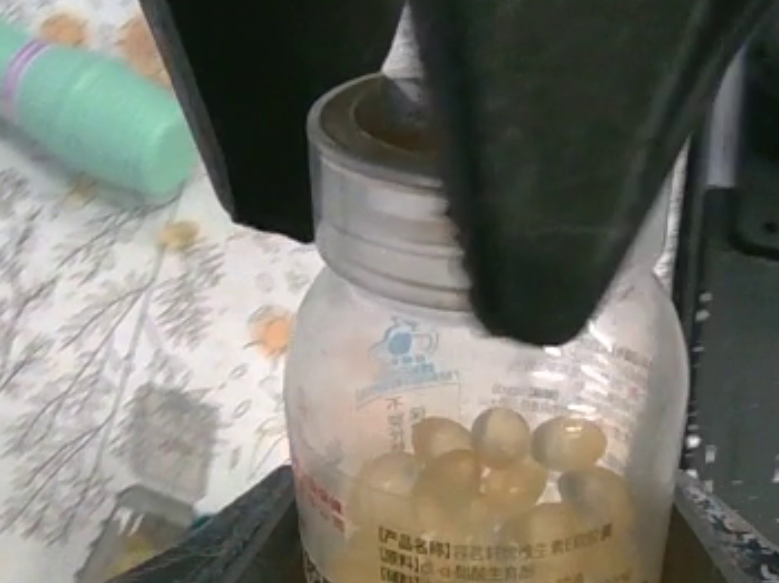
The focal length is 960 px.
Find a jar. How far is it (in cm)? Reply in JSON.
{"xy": [481, 448], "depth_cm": 10.1}
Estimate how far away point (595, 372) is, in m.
0.10
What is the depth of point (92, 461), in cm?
34.3
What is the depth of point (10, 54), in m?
0.36
